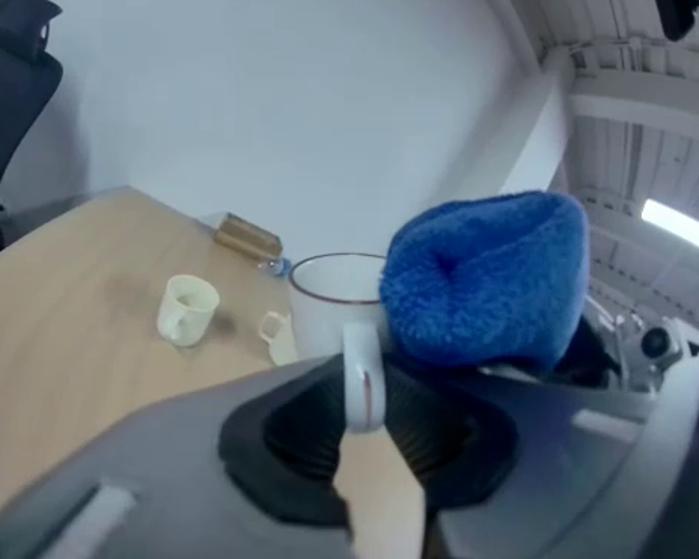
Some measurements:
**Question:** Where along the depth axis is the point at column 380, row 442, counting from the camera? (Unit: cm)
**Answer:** 41.8 cm

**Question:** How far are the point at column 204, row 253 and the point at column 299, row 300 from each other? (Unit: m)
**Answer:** 0.640 m

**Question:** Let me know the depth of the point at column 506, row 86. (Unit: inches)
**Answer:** 36.0 in

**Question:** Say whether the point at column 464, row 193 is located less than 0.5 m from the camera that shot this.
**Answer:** No

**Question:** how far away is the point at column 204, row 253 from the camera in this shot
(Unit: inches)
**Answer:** 23.8 in

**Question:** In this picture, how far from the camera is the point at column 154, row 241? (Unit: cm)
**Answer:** 48.1 cm

